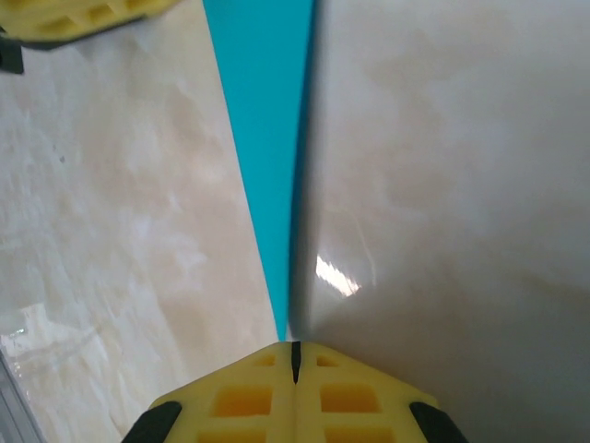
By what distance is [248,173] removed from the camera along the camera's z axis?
10.0cm

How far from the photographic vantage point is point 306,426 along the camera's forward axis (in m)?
0.06

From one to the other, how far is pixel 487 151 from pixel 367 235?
2.9 centimetres

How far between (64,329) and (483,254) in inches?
8.09

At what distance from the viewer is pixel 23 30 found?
3.62 inches

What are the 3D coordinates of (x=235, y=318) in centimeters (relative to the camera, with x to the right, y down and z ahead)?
(-1.8, 2.9, 11.1)

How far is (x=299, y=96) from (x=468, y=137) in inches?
1.59

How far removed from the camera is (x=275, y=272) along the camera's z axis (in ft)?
0.32

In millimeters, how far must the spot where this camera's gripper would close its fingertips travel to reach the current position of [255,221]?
39

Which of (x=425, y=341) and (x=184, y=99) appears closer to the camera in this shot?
(x=425, y=341)

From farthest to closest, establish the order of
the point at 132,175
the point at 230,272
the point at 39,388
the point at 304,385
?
the point at 39,388, the point at 132,175, the point at 230,272, the point at 304,385

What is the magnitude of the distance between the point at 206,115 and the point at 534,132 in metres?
0.08

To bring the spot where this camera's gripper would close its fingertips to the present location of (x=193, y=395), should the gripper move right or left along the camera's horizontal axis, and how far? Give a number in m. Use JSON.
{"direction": "left", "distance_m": 0.019}

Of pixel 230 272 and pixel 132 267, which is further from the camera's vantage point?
pixel 132 267

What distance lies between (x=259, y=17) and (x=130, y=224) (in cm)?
9.0

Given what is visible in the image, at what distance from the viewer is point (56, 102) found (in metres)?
0.17

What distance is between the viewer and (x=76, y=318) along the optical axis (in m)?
0.18

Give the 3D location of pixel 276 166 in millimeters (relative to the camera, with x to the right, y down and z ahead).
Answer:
(-5, -15, 94)

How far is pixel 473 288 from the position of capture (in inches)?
2.76

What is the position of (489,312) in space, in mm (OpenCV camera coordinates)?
(37, 17, 69)

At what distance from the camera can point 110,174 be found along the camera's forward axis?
145mm

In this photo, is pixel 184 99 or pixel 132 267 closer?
pixel 184 99

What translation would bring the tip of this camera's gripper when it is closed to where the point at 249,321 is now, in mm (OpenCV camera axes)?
(-14, -7, 14)

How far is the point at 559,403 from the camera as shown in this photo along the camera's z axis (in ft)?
0.21

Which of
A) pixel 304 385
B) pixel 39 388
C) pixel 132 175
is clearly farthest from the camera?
pixel 39 388

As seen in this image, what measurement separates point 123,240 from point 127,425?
0.276 ft

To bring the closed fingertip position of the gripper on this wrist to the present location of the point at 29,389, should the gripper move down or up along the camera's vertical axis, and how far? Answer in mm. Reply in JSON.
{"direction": "down", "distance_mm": 71}
